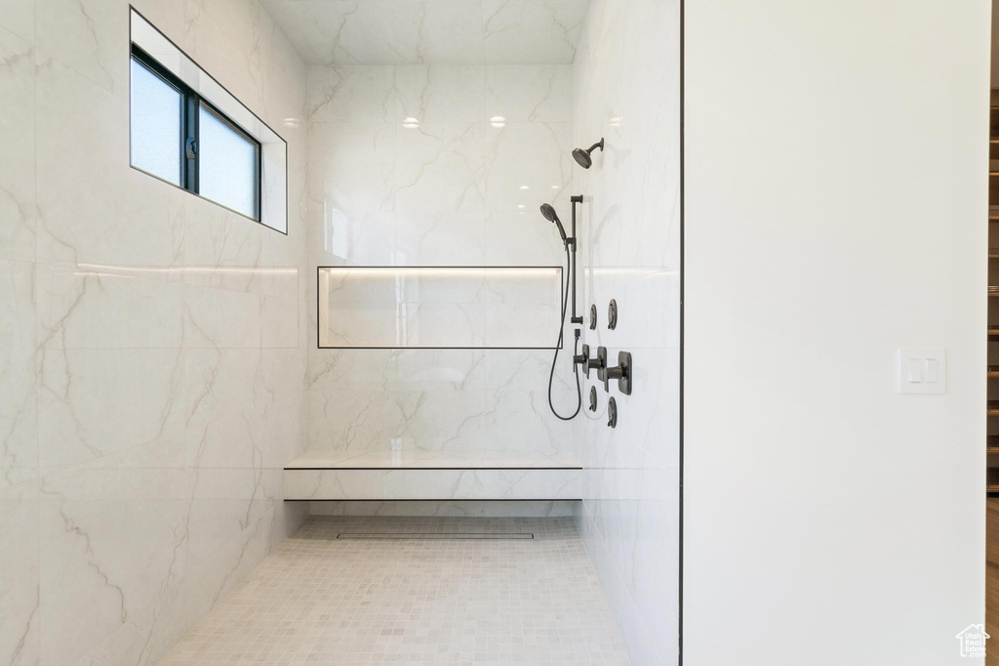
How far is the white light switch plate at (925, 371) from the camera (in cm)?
108.2
